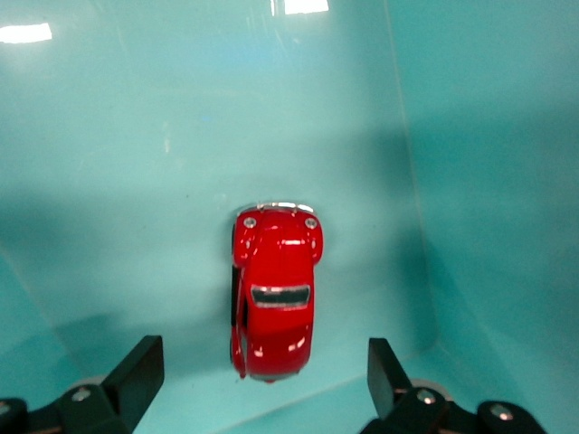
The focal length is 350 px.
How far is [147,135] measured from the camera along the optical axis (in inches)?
6.68

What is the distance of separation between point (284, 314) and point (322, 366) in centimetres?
8.4

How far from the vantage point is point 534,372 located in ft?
0.540

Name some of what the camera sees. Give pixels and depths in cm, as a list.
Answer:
- red beetle toy [275, 298]: 17.2 cm
- blue box [135, 136]: 16.9 cm

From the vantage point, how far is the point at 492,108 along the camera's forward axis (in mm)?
140

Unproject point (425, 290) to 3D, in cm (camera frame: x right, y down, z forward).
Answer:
(9.0, 4.8, 23.3)

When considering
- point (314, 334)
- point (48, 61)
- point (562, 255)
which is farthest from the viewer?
point (314, 334)

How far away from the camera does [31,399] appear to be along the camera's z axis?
164 millimetres

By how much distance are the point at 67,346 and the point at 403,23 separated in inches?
9.70

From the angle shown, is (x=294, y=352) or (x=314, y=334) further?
(x=314, y=334)

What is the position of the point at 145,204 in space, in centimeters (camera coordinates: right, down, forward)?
(-7.5, -0.7, 17.9)

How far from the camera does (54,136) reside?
0.161 metres

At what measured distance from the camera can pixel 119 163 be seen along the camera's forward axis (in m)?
0.171

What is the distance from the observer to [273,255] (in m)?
0.174

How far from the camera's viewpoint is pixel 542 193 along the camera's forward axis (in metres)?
0.130

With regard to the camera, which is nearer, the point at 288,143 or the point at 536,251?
the point at 536,251

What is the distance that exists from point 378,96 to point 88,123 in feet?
0.480

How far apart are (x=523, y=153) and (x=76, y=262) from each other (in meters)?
0.211
